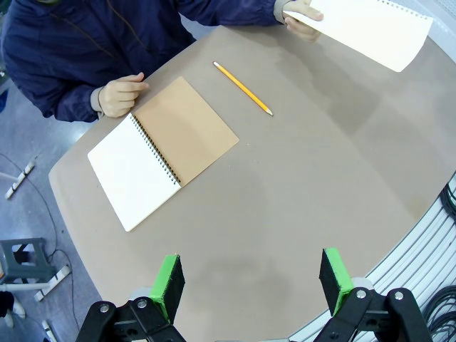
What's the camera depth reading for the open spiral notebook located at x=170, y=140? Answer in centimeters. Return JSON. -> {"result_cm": 49.5}
